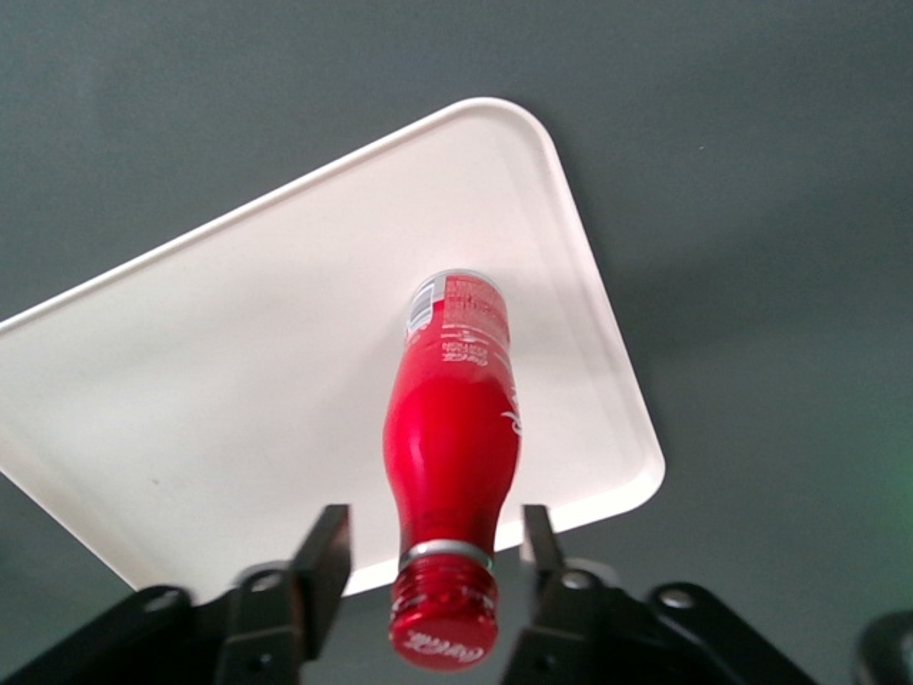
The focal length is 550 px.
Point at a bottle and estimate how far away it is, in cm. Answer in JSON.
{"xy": [451, 428], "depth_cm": 15.7}
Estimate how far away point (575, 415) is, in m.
0.320
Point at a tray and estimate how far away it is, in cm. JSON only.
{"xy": [194, 396], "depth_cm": 31.5}
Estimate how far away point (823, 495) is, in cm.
35.0
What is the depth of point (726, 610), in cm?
9.6
